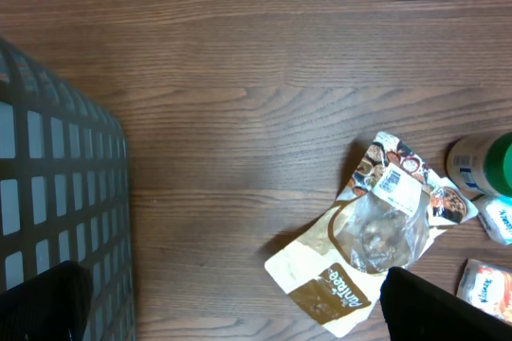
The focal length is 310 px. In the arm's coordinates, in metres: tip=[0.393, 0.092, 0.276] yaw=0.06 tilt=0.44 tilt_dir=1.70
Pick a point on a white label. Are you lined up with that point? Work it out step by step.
White label: at (397, 188)
Spot straight below the gripper: (240, 195)
Offset right in the image ≈ 0.165 m
Offset up in the image ≈ 0.014 m
Image right, in the arm's axes = (cos(yaw), sin(yaw)) = (cos(0.06), sin(0.06)) = (0.998, 0.060)
Image up, in the arm's axes = (-sin(yaw), cos(yaw)) = (-0.060, 0.998)
Move = offset right × image right + offset up × image up = 0.165 × (0.998, 0.060) + 0.014 × (-0.060, 0.998) = (0.164, 0.024) m
New position = tip + move = (0.393, 0.092) + (0.164, 0.024) = (0.557, 0.116) m
Distance to move = √(0.164² + 0.024²) = 0.166 m
Lined up (within 0.02 m)? 0.166 ≥ 0.02, so no
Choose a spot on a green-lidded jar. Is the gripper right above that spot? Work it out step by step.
Green-lidded jar: at (492, 156)
Spot straight below the gripper: (240, 195)
Offset right in the image ≈ 0.242 m
Offset up in the image ≈ 0.048 m
Image right, in the arm's axes = (cos(yaw), sin(yaw)) = (cos(0.06), sin(0.06)) = (0.998, 0.060)
Image up, in the arm's axes = (-sin(yaw), cos(yaw)) = (-0.060, 0.998)
Move = offset right × image right + offset up × image up = 0.242 × (0.998, 0.060) + 0.048 × (-0.060, 0.998) = (0.239, 0.062) m
New position = tip + move = (0.393, 0.092) + (0.239, 0.062) = (0.632, 0.154) m
Distance to move = √(0.239² + 0.062²) = 0.247 m
Lined up (within 0.02 m)? 0.247 ≥ 0.02, so no
